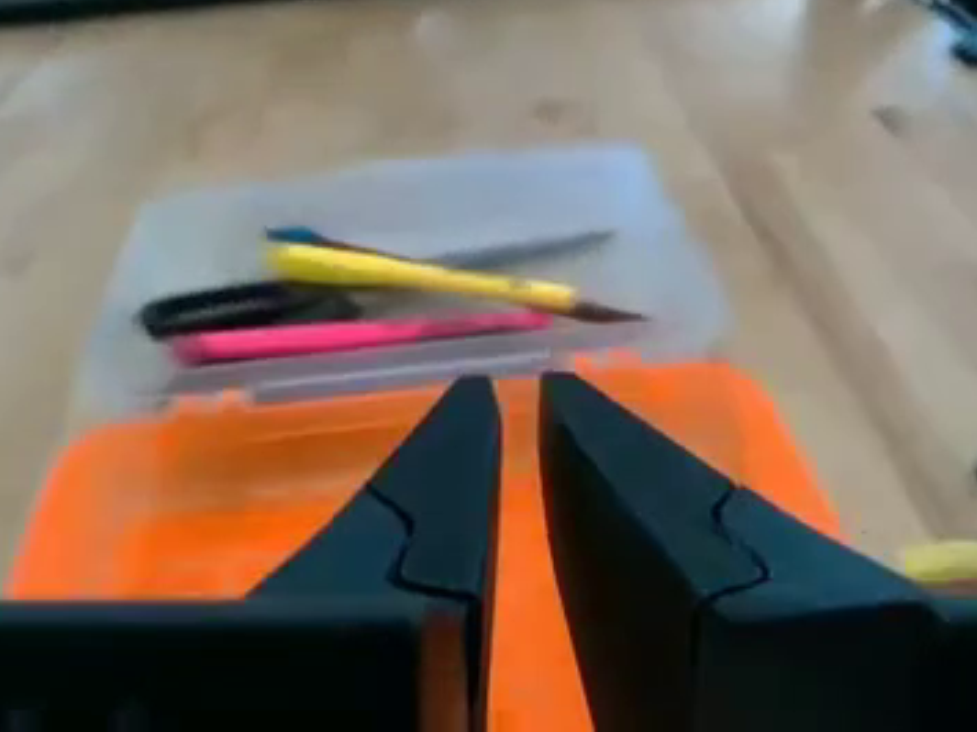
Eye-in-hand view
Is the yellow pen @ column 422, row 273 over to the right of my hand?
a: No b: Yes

a

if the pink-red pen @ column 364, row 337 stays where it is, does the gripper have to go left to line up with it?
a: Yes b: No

a

